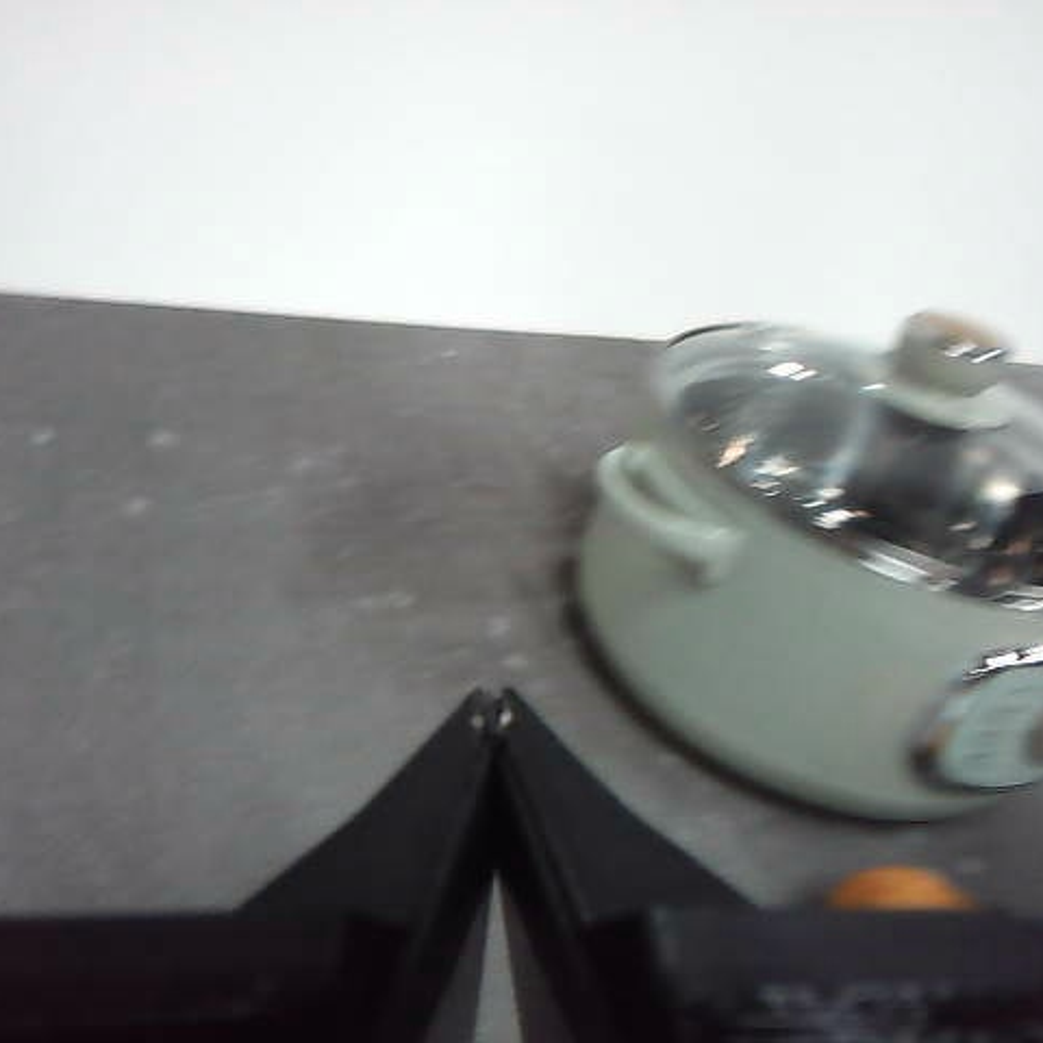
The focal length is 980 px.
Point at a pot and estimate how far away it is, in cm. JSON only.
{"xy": [863, 570], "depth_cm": 36.3}
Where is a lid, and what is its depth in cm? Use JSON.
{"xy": [902, 455], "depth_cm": 45.3}
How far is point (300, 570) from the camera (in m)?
0.51
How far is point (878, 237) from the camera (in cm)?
91.3
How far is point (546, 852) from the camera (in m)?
0.09
